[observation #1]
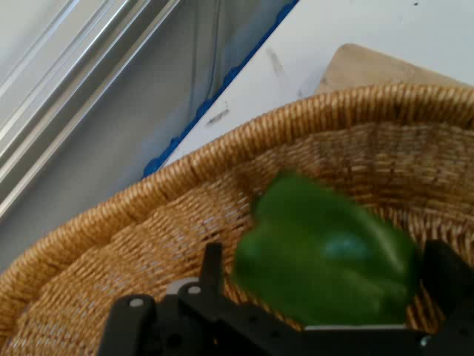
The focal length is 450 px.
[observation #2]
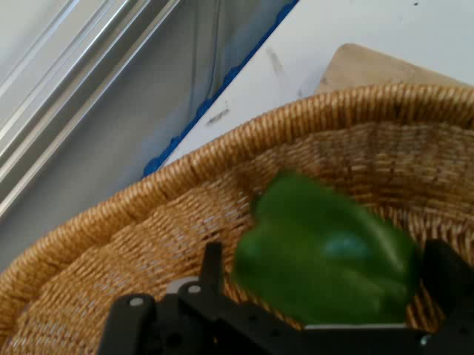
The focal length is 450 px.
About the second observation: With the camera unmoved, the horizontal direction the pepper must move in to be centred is left.
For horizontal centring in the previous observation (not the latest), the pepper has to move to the left.
